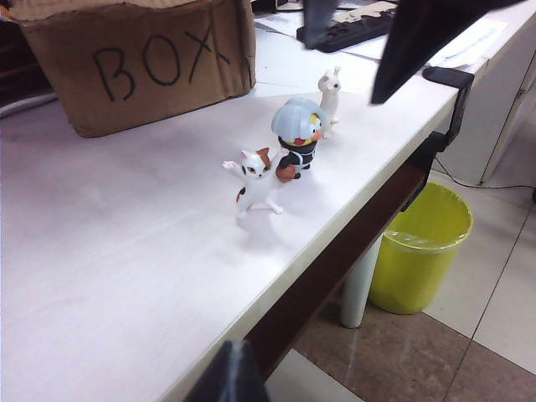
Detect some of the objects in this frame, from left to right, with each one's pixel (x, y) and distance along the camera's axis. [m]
- brown cardboard box: [112, 65]; 0.334 m
- cartoon character figurine: [257, 172]; 0.247 m
- cartoon character figurine: [298, 124]; 0.268 m
- cartoon character figurine: [329, 85]; 0.329 m
- yellow trash bin: [418, 248]; 0.884 m
- black clamp: [450, 136]; 0.466 m

